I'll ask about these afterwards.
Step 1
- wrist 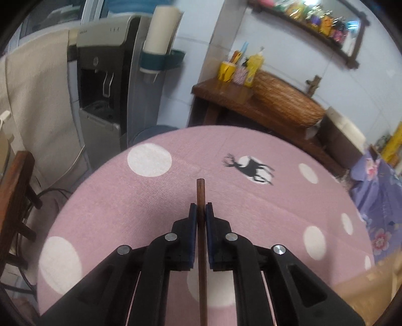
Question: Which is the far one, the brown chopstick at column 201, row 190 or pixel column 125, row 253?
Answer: The brown chopstick at column 201, row 190.

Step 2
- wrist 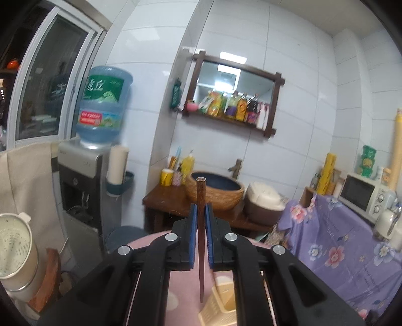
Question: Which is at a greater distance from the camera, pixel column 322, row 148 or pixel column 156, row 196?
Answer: Pixel column 322, row 148.

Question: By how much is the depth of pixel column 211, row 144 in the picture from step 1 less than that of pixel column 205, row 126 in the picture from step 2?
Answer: 0.87 metres.

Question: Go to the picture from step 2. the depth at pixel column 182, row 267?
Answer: About 0.06 metres.

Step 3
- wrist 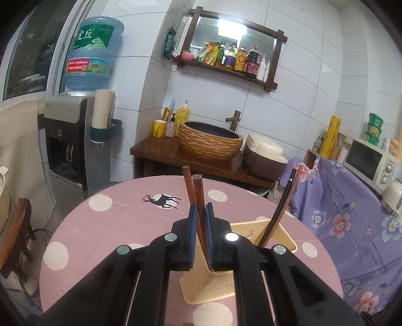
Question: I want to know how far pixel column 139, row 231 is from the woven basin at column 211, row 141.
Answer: About 0.54 metres.

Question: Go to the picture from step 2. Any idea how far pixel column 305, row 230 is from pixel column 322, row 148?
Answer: About 0.86 metres.

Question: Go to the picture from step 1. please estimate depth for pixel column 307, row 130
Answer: About 0.59 metres.

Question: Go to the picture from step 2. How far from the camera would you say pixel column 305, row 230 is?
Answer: About 0.76 metres.

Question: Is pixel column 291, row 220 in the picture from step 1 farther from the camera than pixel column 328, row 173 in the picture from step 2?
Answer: Nope.

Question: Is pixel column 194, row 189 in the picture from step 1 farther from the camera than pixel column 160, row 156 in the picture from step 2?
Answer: Nope.

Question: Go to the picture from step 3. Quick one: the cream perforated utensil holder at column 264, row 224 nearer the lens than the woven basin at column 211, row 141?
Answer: Yep.

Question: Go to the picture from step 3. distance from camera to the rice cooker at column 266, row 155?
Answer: About 0.69 metres.

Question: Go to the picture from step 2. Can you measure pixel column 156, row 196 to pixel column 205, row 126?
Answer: About 0.65 metres.

